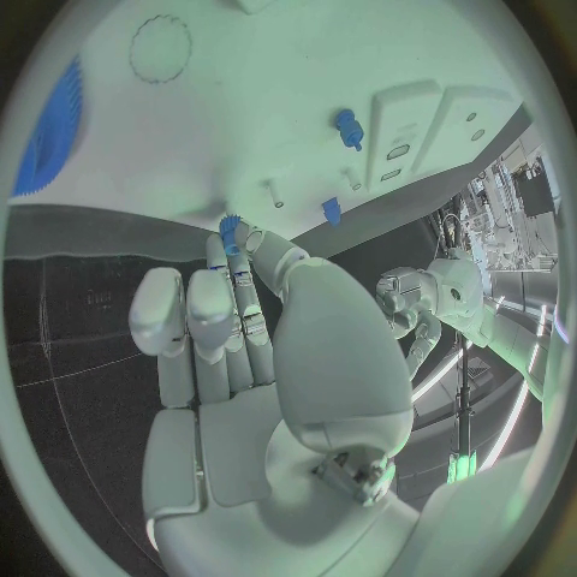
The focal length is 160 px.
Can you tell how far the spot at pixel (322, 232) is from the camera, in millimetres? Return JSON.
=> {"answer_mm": 309}
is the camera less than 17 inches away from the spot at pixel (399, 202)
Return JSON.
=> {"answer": true}
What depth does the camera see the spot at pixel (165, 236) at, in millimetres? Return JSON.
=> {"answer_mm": 131}
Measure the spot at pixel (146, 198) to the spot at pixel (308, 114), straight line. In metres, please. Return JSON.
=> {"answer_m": 0.112}
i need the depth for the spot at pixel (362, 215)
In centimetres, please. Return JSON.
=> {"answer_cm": 27.9}
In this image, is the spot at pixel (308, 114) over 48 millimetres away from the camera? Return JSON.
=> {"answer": true}
